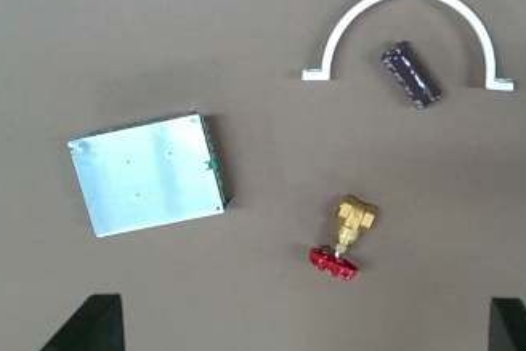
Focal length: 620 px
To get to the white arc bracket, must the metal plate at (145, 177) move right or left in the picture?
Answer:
right
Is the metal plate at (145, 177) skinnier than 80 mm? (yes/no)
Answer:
No
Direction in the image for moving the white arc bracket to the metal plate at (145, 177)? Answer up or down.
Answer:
down
